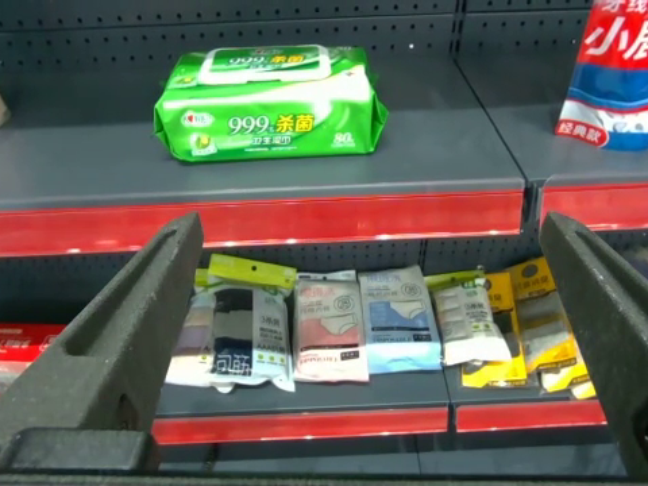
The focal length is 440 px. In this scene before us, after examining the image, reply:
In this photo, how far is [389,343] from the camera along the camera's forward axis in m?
0.711

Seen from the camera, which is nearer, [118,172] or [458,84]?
[118,172]

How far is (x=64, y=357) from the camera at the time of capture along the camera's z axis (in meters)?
0.081

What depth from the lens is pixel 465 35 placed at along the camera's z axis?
582 millimetres

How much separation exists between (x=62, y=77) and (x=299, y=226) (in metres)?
0.431

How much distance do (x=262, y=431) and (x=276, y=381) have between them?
0.081 metres

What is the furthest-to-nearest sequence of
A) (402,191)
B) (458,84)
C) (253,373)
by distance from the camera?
(253,373) > (458,84) > (402,191)

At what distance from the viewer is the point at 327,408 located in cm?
68.4

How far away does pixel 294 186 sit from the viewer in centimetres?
37.6

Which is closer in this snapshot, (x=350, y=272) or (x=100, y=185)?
(x=100, y=185)

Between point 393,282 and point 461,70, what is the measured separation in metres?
0.371

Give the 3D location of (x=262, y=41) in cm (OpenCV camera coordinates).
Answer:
(-8.1, -26.6, 58.5)

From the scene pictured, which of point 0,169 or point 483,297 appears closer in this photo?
point 0,169

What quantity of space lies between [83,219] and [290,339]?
45.7cm

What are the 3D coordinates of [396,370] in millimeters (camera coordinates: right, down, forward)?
(117, 207, 713)

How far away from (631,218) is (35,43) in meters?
0.715

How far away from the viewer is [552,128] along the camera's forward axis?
1.438 feet

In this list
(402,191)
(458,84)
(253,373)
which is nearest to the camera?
(402,191)

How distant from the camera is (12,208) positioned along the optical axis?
1.264 feet

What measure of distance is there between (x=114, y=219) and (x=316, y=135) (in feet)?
0.618

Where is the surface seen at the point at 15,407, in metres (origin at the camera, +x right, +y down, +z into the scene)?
(-0.049, 0.026, 0.071)

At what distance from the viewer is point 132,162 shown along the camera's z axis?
422 millimetres

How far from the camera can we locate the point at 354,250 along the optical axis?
2.646ft
